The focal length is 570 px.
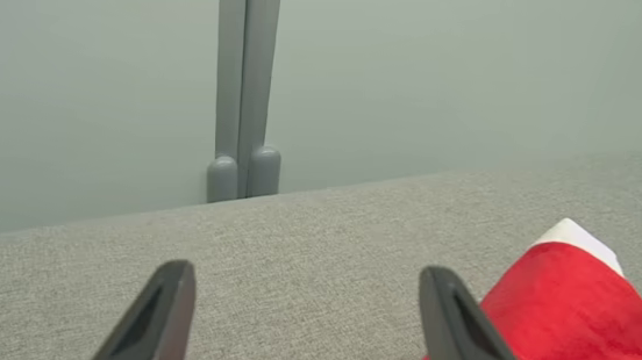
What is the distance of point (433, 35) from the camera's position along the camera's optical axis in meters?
0.72

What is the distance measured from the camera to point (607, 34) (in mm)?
861

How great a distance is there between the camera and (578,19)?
0.82 m

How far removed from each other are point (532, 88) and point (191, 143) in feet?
1.67

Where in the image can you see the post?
(247, 28)

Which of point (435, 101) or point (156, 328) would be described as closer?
point (156, 328)

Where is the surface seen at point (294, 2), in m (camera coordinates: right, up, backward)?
(-0.028, 0.183, -0.615)

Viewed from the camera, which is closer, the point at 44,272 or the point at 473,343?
the point at 473,343

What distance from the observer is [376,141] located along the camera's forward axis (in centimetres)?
77.4

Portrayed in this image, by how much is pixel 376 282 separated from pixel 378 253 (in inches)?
1.17

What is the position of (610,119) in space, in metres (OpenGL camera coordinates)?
(0.474, 0.098, -0.971)

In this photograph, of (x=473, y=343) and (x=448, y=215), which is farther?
(x=448, y=215)

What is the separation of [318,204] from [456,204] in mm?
102

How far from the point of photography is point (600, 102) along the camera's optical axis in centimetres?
93.7

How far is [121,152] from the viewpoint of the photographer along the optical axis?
0.58 metres

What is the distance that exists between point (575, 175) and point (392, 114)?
0.30m

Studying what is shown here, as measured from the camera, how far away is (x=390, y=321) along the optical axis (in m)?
0.29

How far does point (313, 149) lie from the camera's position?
734mm
